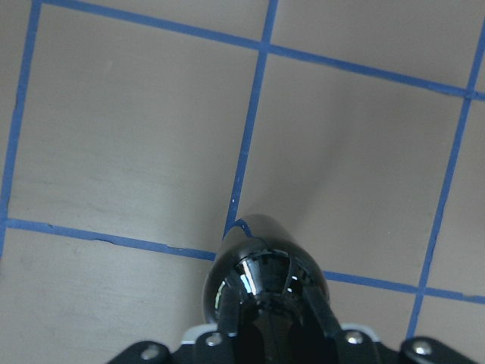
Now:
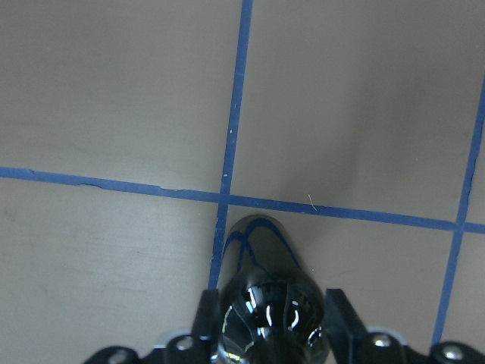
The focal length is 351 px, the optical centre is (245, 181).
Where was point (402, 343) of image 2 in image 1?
on the gripper
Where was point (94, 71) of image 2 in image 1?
[115, 141]
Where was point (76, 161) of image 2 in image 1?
[92, 218]
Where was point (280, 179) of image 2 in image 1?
hidden
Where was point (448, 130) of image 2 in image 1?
[415, 209]
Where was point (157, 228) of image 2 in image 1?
[161, 281]
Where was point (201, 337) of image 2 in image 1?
on the gripper
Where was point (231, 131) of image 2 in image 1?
[233, 200]
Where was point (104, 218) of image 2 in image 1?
[114, 270]
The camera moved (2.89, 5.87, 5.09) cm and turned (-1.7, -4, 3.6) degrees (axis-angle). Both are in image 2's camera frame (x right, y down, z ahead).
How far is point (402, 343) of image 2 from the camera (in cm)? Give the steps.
Match in image 1: it moves with the camera, so can't triangulate
Depth: about 11.2 cm
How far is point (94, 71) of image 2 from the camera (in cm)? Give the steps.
Match in image 1: (115, 141)
Lens distortion: small
Corrected for the turn = (115, 141) rotated by (1.7, 4, -3.6) degrees = (139, 139)
Shift in y = 139 - 71 = 68 px
Pixels from centre = 139 - 181 = -42 px
Depth = (focal length * move down - pixels from centre * move ahead) / shift = (351 * 5.87 - (-42) * 5.09) / 68 = (2060.37 - (-213.78)) / 68 = 2274.15 / 68 = 33.4 cm
